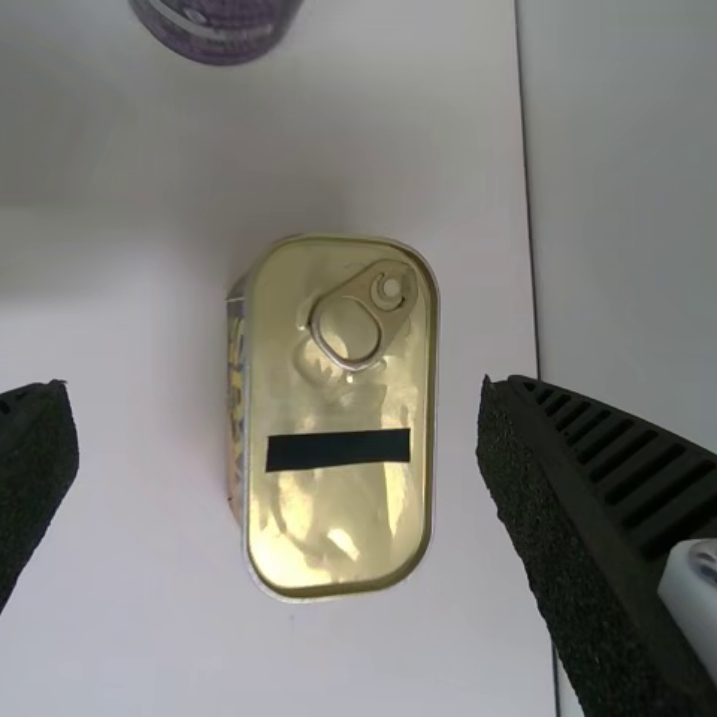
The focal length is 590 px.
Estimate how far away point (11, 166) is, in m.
0.177
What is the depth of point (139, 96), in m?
0.187
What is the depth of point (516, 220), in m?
0.227
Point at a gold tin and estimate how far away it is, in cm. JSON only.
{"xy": [341, 390], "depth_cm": 14.9}
